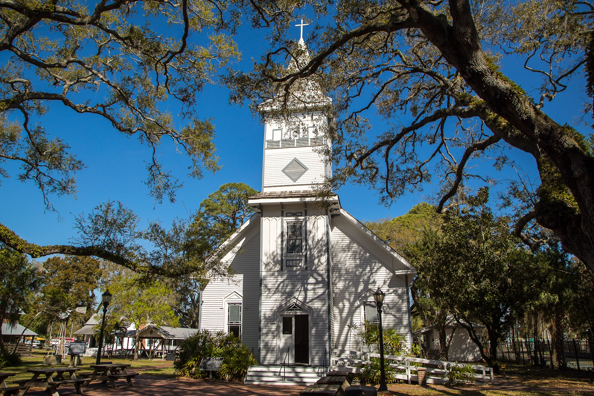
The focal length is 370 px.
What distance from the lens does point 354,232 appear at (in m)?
19.4

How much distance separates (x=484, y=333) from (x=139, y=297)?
106ft

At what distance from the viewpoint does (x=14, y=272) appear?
22.7 metres

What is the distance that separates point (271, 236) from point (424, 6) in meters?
12.4

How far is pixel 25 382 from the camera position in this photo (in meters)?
9.62

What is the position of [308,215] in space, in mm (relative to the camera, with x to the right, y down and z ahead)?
(544, 852, 18125)

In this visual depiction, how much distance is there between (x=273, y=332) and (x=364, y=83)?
11.2 metres

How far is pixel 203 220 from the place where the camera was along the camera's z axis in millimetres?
34406

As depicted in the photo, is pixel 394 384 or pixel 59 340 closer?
pixel 394 384

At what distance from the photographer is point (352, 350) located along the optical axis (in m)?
17.2

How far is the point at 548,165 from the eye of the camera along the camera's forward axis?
7902 millimetres

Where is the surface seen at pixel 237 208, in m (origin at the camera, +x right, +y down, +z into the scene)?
(-5.66, 1.02, 35.94)

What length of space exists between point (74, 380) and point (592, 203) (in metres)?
13.0

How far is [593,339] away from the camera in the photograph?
71.3 ft

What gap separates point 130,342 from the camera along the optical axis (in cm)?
5219

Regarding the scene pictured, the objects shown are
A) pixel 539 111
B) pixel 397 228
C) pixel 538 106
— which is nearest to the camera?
pixel 539 111

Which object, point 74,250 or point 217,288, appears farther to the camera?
point 217,288

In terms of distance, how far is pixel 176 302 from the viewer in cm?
3941

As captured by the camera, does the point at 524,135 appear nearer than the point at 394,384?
Yes

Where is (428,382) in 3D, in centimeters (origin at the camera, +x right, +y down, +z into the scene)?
(537, 753, 1527)

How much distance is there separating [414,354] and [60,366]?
1628cm

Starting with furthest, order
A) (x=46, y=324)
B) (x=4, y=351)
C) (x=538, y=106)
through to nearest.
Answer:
(x=46, y=324)
(x=4, y=351)
(x=538, y=106)

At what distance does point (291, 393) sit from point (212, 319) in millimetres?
7390
